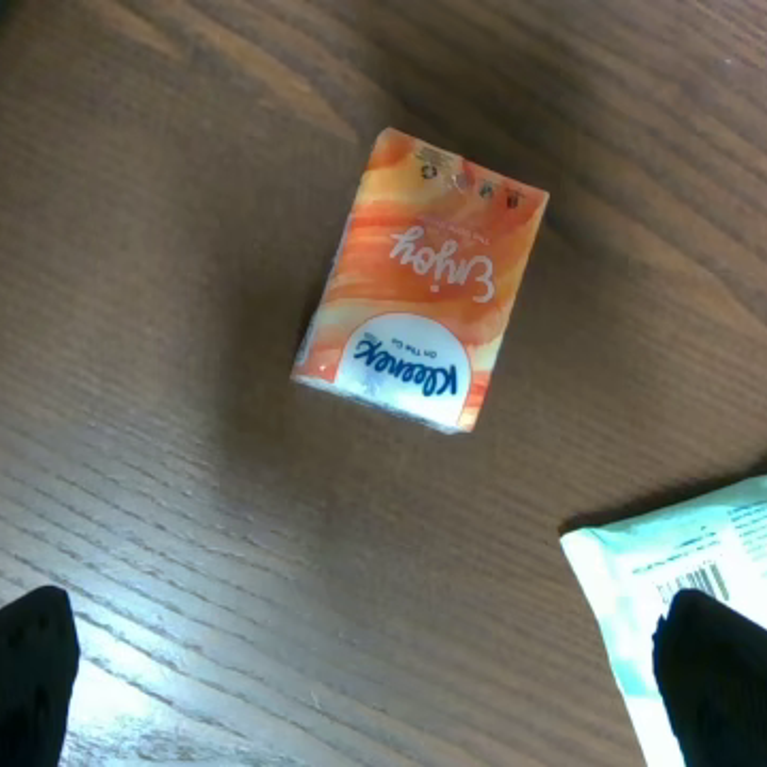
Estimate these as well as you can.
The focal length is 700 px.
To line the gripper up with the orange tissue pack seen at (401, 348), it needs to move 12 mm to the right.
The approach depth from the fingertips to the orange tissue pack seen at (401, 348) is about 104 mm.
